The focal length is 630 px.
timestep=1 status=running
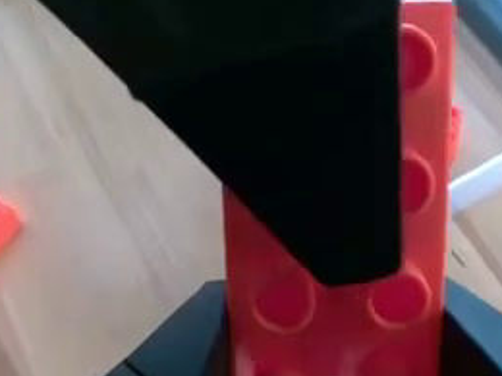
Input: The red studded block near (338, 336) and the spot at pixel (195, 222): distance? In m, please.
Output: 0.244 meters.
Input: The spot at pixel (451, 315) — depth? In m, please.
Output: 0.088 meters.
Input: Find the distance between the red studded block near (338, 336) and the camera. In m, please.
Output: 0.089 meters.
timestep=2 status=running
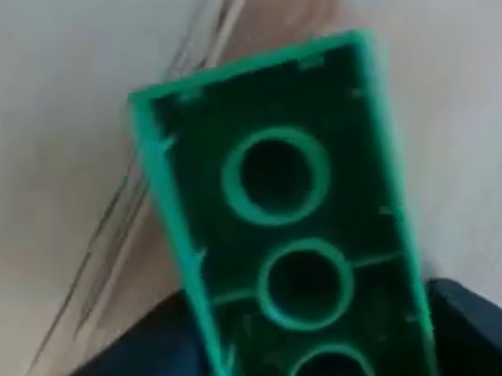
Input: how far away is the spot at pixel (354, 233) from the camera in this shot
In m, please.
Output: 0.087 meters.
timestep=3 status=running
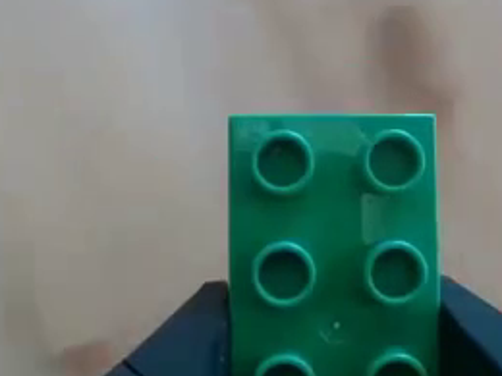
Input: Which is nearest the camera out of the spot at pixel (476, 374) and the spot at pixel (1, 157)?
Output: The spot at pixel (476, 374).
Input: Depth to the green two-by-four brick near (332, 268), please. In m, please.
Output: 0.087 meters.
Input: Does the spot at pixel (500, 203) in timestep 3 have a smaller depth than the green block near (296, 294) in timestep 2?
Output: No.
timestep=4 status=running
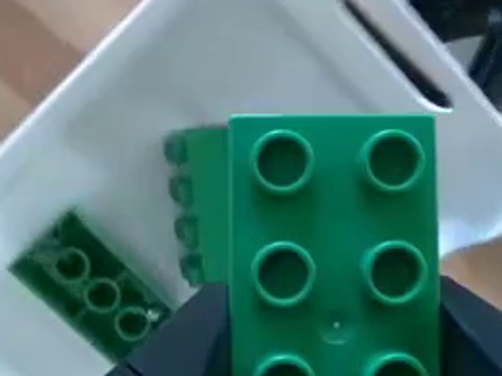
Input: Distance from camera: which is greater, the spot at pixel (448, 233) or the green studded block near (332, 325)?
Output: The spot at pixel (448, 233).
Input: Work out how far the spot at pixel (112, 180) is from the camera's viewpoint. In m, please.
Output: 0.260 meters.
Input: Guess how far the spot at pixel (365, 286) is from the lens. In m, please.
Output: 0.086 meters.
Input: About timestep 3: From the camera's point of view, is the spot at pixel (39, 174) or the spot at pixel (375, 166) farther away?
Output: The spot at pixel (39, 174).
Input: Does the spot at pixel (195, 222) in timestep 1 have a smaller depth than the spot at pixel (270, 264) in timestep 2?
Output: No.
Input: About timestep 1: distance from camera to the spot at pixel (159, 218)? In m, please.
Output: 0.328 meters.
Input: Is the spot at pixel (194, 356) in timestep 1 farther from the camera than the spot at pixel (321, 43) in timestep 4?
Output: No.
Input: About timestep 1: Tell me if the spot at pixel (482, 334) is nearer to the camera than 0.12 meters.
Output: Yes.
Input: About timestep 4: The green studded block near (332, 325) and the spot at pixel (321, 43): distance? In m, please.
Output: 0.191 meters.
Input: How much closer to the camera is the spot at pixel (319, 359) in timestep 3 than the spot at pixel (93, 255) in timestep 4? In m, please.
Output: 0.157 meters.
